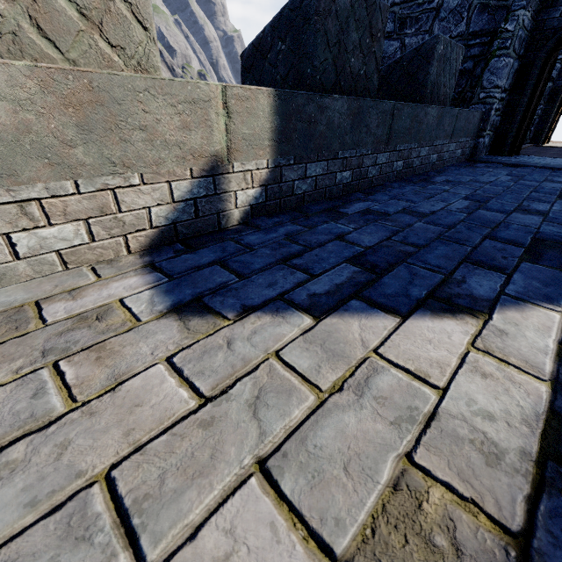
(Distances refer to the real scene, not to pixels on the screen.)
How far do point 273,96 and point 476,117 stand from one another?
6252 millimetres

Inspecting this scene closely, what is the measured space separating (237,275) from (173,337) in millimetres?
639

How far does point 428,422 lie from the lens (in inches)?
36.4

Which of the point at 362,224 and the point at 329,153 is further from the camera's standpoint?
the point at 329,153

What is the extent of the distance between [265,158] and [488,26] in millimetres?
7481

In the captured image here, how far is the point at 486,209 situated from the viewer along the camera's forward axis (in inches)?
125

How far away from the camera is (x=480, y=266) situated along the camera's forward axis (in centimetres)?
192

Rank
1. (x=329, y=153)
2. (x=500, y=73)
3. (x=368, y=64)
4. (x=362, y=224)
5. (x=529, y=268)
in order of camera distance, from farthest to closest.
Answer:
(x=500, y=73) > (x=368, y=64) > (x=329, y=153) > (x=362, y=224) > (x=529, y=268)

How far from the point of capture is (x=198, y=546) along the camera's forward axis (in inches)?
25.4

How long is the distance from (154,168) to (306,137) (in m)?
1.55

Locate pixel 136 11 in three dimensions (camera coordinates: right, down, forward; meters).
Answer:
(-0.89, -1.66, 1.73)

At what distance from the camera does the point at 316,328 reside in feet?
4.30

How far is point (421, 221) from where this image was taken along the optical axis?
108 inches

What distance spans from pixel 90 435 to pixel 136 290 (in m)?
0.84

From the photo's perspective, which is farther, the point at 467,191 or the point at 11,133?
the point at 467,191

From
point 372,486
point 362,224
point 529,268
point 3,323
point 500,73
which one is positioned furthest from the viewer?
point 500,73

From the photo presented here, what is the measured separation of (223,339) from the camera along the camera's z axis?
4.07 ft

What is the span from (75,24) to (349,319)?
220 cm

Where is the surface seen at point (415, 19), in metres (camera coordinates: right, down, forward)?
(3.37, -6.53, 7.02)

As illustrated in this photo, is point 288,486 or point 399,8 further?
point 399,8

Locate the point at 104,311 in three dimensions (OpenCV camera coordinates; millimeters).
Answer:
(-896, 154, 1430)

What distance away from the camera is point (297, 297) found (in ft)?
5.10

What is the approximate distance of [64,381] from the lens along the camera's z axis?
1047 millimetres
